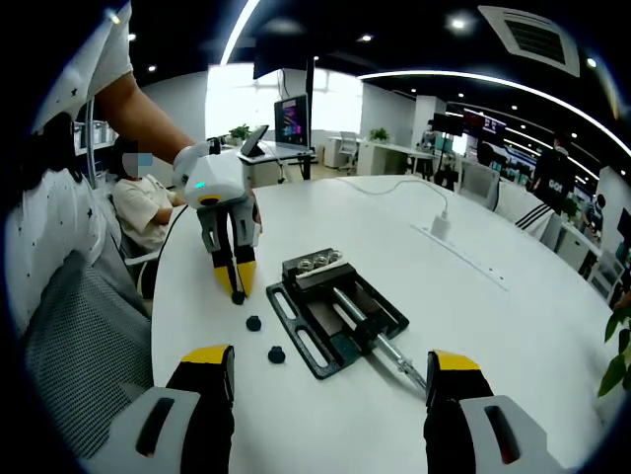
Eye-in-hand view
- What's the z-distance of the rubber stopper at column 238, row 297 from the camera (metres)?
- about 0.259 m
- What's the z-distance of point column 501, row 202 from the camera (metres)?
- about 0.730 m
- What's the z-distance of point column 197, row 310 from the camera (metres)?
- about 0.240 m
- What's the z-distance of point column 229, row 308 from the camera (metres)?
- about 0.252 m
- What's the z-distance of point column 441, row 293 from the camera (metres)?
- about 0.296 m
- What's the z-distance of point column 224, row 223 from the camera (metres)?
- about 0.269 m
